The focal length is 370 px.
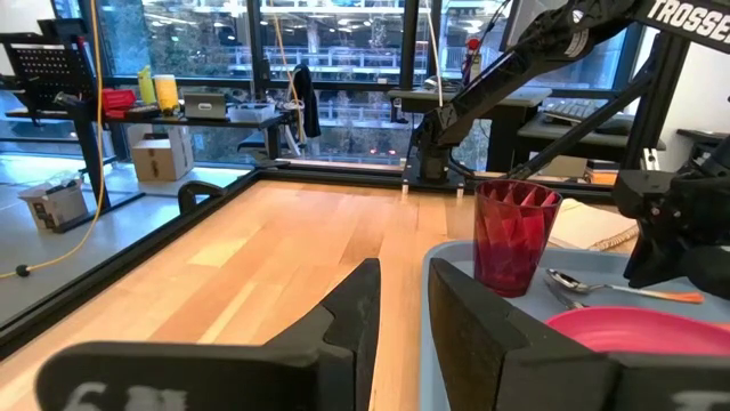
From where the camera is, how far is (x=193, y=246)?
0.51 meters

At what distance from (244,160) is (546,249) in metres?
3.41

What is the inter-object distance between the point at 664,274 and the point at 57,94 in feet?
8.78

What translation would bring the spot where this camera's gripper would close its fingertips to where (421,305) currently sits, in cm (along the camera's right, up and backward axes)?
(4.7, -8.6, -29.1)

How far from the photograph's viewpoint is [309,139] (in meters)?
3.29

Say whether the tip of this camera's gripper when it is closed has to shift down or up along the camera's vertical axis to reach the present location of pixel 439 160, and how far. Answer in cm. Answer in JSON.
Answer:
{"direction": "up", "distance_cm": 11.4}

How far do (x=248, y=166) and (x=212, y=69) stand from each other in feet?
3.20

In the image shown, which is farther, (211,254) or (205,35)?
(205,35)

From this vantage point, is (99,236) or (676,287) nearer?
(676,287)

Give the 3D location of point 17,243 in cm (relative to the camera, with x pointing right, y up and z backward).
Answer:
(-213.9, -21.4, -222.7)

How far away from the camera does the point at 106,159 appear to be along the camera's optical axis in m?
3.62

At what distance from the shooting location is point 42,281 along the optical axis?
186.2 cm

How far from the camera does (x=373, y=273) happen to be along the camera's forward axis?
94 millimetres

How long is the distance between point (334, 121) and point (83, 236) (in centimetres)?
212.0

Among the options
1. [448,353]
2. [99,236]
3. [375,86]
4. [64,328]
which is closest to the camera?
[448,353]

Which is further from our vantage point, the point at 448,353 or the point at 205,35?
the point at 205,35

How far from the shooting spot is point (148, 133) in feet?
11.42

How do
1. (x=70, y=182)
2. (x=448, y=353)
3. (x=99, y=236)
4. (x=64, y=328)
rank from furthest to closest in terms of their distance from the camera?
(x=70, y=182), (x=99, y=236), (x=64, y=328), (x=448, y=353)

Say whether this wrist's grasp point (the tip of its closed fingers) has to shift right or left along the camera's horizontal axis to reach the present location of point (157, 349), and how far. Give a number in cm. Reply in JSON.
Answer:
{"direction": "left", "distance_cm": 3.1}

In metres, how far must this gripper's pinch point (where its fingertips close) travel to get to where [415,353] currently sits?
0.26

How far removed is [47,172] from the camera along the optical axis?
327.8 centimetres

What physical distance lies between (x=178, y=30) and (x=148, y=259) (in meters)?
3.70

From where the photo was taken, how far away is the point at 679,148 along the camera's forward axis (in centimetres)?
291.7

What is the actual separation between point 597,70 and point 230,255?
3.75 m

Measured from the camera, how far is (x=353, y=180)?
768 millimetres

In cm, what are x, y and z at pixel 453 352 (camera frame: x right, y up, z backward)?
(1.9, -3.1, -8.1)

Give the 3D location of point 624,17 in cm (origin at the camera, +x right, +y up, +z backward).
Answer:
(30.1, 22.4, -42.8)
